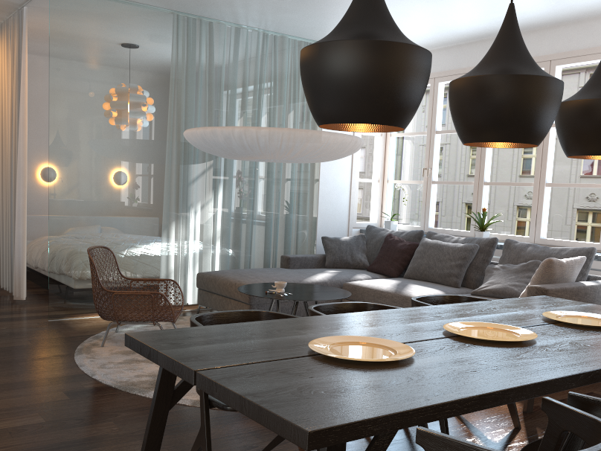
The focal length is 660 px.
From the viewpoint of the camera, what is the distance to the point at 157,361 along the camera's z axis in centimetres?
207

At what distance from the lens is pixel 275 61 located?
22.3 feet

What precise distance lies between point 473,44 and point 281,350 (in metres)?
5.42

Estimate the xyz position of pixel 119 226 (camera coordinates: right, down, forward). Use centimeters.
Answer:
(-163, 1, 592)

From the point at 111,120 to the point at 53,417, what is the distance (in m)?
3.20

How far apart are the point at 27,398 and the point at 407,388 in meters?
2.58

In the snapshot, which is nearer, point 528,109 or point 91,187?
point 528,109

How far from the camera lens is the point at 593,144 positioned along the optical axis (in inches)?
111

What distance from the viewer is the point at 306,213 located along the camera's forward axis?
7155mm

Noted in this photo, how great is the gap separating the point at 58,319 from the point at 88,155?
1446mm

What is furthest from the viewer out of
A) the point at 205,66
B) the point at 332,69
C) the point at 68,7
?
the point at 205,66

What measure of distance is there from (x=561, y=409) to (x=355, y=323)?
1.05 m

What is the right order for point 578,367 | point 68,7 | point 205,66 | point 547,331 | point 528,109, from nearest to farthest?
point 578,367, point 528,109, point 547,331, point 68,7, point 205,66

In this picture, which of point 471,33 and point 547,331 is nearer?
point 547,331

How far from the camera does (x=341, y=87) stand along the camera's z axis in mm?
1949

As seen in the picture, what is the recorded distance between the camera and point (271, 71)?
22.2 feet

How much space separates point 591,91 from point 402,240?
3.77 m

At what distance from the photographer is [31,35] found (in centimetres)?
741

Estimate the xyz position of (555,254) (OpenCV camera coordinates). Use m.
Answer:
(2.03, 0.23, 5.26)

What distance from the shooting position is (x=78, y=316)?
5.75 m

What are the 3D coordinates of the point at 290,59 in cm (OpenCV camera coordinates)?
(-10, -170, 689)

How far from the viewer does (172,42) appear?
6.12 metres

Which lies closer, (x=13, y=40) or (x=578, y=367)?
(x=578, y=367)
